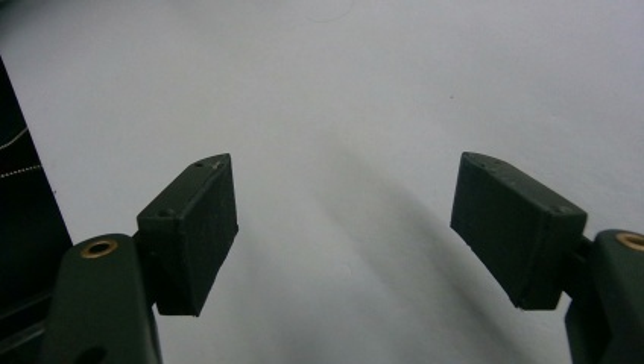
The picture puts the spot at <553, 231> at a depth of 7 centimeters.
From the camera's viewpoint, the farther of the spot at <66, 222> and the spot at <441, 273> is the spot at <66, 222>.
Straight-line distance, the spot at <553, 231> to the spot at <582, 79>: 11 centimeters.
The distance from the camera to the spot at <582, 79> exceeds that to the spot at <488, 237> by 5 centimeters.
